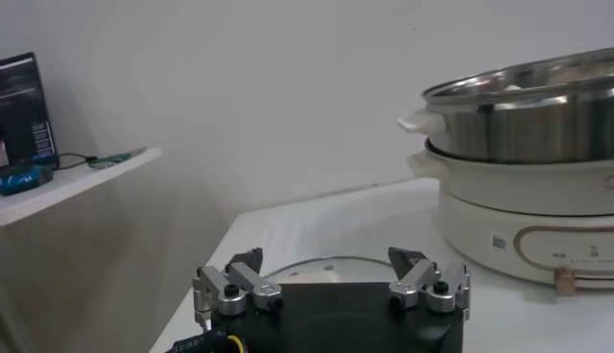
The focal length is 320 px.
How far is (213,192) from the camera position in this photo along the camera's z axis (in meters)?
0.793

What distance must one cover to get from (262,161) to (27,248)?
734mm

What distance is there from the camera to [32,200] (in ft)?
1.272

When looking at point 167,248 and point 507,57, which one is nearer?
point 507,57

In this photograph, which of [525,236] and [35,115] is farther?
[35,115]

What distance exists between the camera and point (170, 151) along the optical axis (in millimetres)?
770

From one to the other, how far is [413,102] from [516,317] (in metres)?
0.488

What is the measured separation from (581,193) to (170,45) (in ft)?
2.504

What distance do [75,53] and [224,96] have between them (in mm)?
358

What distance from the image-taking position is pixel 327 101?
2.323 ft

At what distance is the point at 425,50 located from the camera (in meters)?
0.659

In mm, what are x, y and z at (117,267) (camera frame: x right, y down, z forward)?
(-543, 247, 881)

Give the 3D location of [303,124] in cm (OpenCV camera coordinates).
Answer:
(-1.5, -12.7, 72.7)

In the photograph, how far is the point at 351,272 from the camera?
0.444 meters

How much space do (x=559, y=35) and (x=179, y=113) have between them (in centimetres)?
83.0

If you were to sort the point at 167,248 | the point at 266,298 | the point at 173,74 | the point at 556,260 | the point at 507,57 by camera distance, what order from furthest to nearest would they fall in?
the point at 167,248 → the point at 173,74 → the point at 507,57 → the point at 556,260 → the point at 266,298

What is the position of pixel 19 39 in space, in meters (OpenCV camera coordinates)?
(-0.669, -0.321, 0.721)

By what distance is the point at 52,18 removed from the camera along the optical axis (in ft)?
2.300

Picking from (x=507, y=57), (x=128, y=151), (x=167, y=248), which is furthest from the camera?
(x=167, y=248)

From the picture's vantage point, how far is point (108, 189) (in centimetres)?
81.2

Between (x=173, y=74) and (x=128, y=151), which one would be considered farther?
(x=128, y=151)

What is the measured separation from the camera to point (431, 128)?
383 mm

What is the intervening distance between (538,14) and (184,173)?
84.5cm
